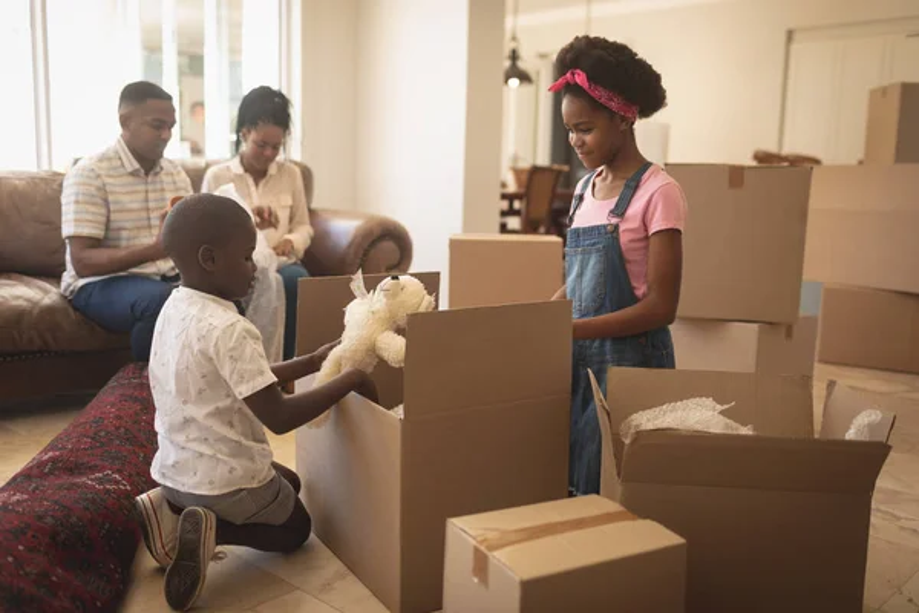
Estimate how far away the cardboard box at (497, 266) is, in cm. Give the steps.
Edge pixels: (448, 271), (562, 271)
Actual size ~ 30.3 cm
Apparent size = 562 - 448 = 114 px
Focal length ~ 840 px
Depth = focal length * actual size / apparent size = 840 * 30.3 / 114 = 223.3 cm
